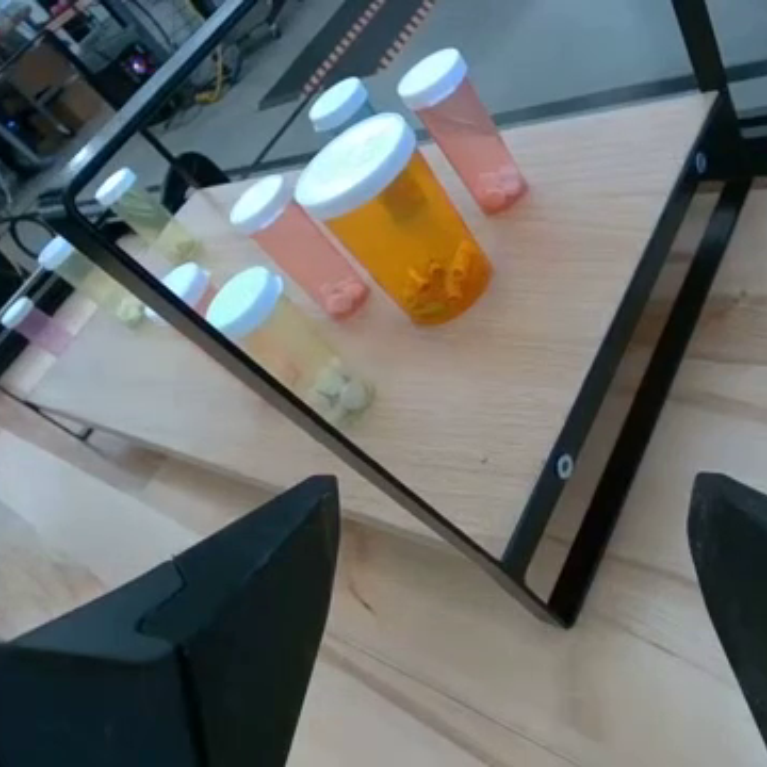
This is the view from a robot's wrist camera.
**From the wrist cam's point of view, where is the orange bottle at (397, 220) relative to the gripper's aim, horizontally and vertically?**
left 0.025 meters, up 0.027 meters

